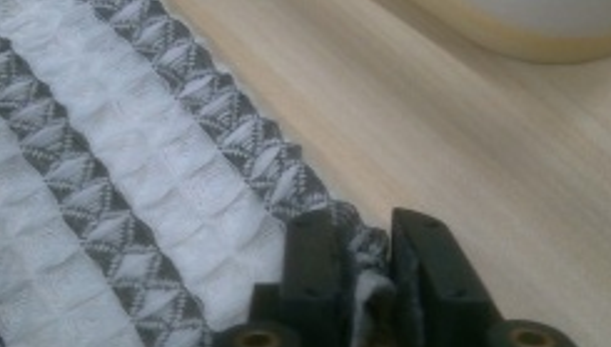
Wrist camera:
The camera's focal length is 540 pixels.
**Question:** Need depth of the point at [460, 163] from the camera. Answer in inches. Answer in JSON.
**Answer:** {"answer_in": 4.9}

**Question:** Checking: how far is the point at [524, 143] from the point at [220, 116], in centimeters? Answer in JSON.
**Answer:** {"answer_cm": 7.2}

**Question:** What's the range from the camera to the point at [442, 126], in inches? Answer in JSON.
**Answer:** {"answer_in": 5.1}

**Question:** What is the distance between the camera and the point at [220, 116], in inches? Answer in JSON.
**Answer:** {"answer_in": 5.2}

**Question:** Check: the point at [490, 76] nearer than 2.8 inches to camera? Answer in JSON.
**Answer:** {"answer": false}

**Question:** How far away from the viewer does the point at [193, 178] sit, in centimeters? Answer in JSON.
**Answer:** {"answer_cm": 12.3}

